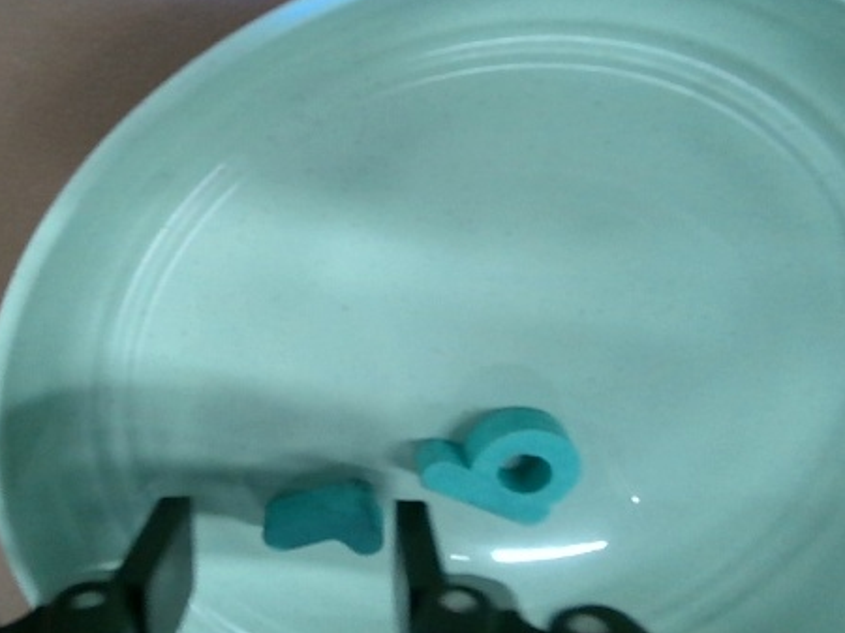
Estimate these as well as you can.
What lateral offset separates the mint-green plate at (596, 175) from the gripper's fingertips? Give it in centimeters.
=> 5.6 right
